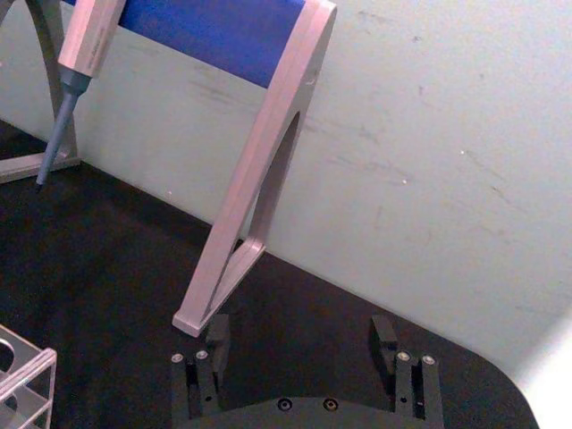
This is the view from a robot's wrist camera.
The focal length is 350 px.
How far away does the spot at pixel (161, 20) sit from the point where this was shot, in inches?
10.7 inches.

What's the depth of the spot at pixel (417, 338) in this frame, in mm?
409 millimeters.

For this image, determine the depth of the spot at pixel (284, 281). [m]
0.411 meters.

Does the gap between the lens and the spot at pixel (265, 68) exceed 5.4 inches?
Yes.

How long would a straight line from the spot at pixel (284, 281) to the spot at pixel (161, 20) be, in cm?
28.6 centimeters.

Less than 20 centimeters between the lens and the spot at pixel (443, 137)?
No.

